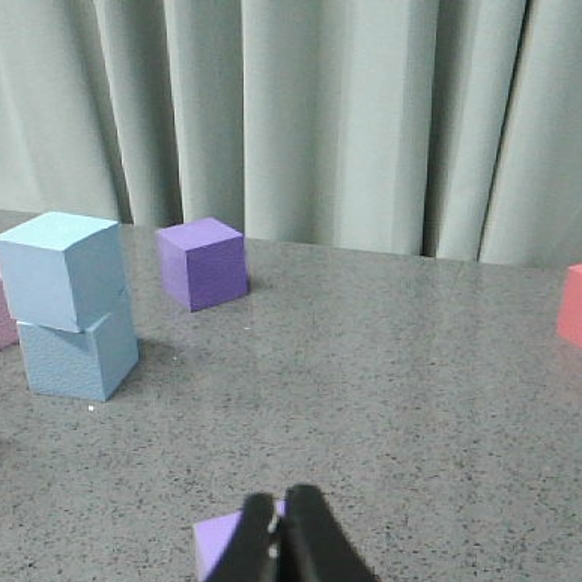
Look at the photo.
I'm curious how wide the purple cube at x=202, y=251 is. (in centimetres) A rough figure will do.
approx. 8 cm

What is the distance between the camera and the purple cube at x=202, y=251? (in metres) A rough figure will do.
approx. 0.64 m

